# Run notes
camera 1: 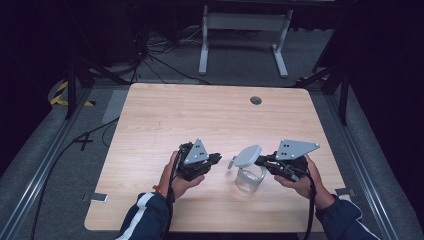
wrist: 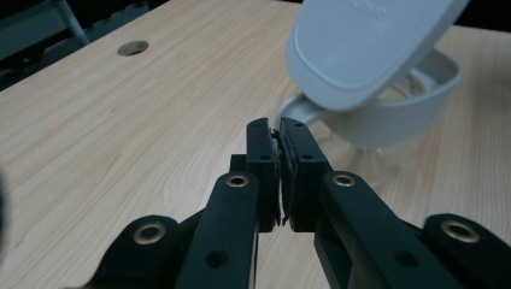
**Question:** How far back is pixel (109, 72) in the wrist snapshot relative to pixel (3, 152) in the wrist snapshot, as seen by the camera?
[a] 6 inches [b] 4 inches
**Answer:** [b] 4 inches

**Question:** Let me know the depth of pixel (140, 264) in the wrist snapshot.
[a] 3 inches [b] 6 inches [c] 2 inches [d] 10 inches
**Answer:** [c] 2 inches

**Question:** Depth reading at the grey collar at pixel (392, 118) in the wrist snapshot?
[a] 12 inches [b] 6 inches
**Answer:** [b] 6 inches

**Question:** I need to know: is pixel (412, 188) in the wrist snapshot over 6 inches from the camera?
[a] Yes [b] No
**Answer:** [a] Yes

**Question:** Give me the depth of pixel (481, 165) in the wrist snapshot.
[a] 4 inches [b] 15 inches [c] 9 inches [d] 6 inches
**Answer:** [c] 9 inches

